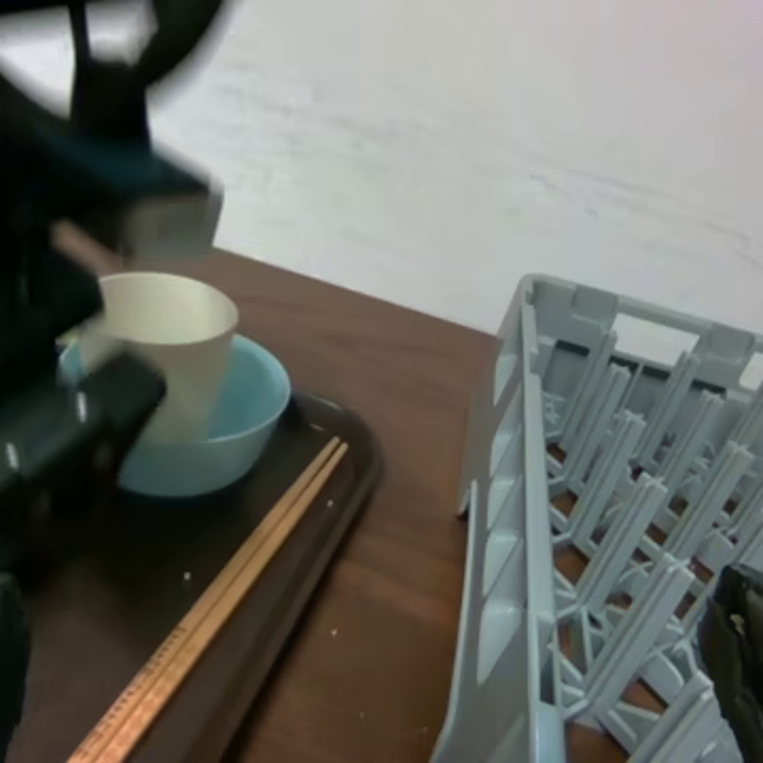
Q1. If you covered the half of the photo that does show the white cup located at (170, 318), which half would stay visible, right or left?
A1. right

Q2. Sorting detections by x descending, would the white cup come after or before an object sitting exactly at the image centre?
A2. after

